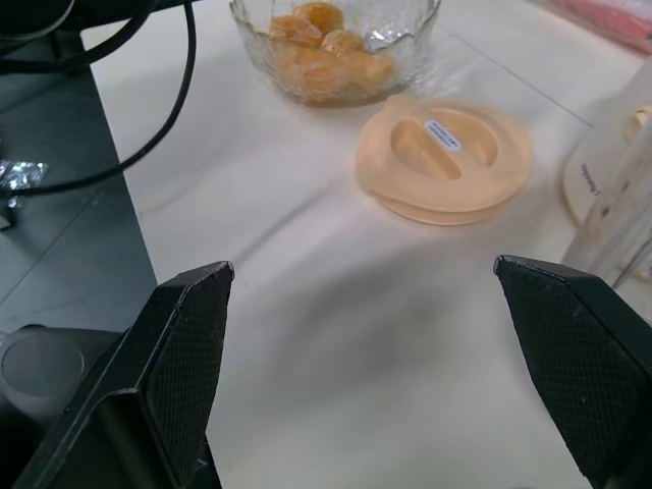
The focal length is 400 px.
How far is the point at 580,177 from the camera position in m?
0.27

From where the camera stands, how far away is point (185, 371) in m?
0.07

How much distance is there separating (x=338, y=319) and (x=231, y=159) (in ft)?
0.56

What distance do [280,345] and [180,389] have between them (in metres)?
0.17

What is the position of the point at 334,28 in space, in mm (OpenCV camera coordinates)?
(14, -224, 415)

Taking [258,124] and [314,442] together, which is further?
[258,124]

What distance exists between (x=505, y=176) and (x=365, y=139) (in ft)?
0.36

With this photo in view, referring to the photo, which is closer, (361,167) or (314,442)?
(314,442)

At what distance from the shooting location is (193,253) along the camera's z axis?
11.07 inches

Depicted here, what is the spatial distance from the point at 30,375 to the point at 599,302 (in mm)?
376

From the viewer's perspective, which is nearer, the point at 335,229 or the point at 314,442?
the point at 314,442

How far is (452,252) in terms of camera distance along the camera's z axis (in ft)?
0.88

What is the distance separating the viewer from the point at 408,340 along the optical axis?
0.762ft

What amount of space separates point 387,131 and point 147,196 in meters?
0.20

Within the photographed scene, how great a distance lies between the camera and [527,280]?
8.8cm

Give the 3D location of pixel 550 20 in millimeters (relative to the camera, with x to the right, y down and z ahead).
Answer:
(263, -256, 457)

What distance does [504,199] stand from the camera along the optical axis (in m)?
0.28

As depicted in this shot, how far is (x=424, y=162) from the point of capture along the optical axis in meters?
0.30

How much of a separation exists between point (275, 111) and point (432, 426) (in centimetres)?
28.8

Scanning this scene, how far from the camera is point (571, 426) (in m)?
0.07

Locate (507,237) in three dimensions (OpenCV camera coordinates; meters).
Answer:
(0.127, -0.005, 0.272)
